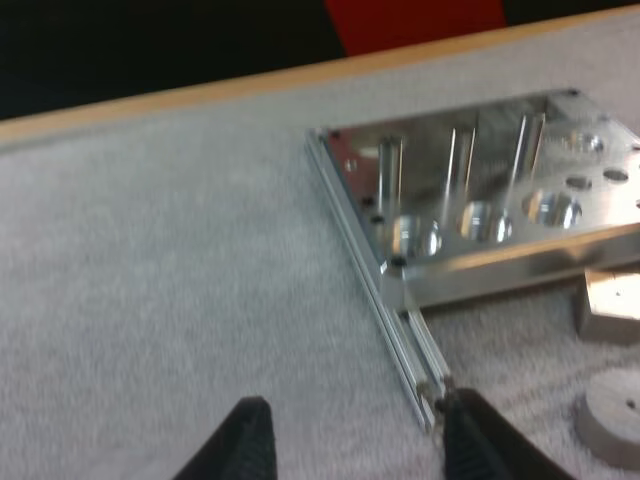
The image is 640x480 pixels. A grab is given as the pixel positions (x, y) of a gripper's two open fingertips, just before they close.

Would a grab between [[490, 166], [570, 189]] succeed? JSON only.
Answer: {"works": false, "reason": "misses"}

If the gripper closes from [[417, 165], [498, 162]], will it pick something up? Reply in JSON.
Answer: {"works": true}

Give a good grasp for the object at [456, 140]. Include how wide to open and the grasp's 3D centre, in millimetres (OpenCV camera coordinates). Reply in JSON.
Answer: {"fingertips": [[433, 164], [484, 168]], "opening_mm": 38, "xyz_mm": [94, -63, 453]}

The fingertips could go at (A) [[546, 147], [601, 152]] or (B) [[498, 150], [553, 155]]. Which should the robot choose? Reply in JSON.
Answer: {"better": "B", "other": "finger_hits_object"}

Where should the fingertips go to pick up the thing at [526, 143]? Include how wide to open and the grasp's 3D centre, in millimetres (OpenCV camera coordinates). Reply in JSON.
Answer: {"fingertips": [[483, 142], [568, 163]], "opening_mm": 64, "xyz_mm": [145, -74, 461]}

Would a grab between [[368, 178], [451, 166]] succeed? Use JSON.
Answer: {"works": false, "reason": "blocked"}

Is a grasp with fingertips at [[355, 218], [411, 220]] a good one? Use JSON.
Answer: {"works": false, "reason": "misses"}

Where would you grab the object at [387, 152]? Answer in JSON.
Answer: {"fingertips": [[363, 176], [416, 177]]}

